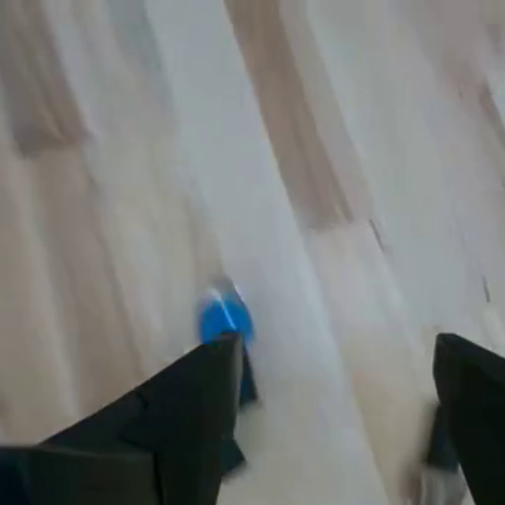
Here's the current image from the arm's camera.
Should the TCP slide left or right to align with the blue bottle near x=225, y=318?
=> Left.
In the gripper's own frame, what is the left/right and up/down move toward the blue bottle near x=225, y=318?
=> 1.7 in left and 2.0 in down.
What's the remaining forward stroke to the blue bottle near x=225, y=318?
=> Around 4.6 in.
